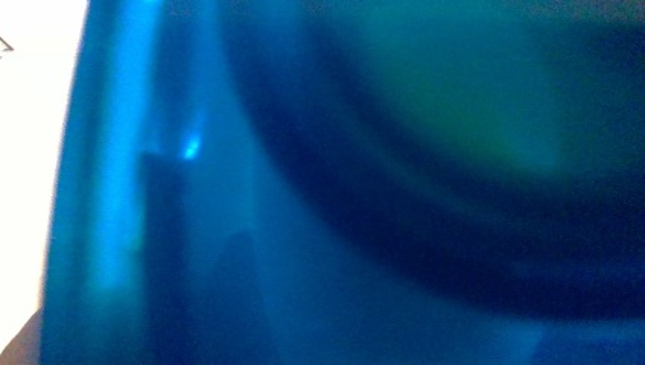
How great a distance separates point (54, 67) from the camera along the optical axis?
0.278 m

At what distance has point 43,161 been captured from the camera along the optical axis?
25.0 cm

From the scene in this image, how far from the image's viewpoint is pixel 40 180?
0.245m

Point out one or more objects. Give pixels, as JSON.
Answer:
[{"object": "blue container", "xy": [320, 228]}]

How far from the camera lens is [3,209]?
0.786 ft

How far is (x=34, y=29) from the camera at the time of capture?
0.291m

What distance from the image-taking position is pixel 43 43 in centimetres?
28.7

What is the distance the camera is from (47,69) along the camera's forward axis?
0.912 ft
